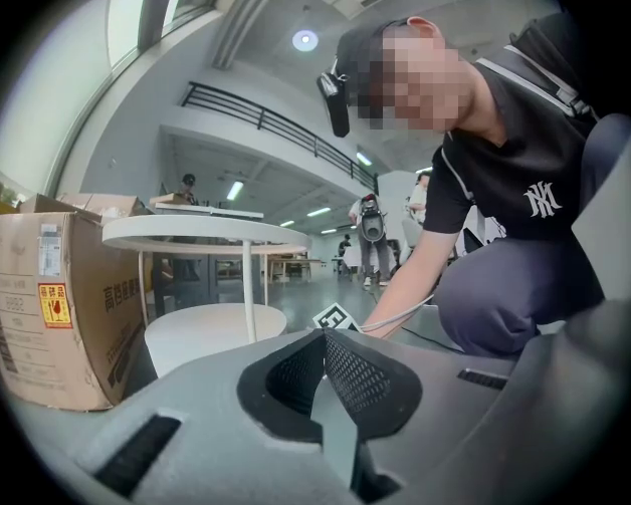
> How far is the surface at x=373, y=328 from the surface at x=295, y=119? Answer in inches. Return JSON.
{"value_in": 191.0}
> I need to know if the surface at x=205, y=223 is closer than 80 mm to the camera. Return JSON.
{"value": false}
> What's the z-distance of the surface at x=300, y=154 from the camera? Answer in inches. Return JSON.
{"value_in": 123.9}
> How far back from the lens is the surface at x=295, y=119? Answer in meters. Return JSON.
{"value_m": 3.290}
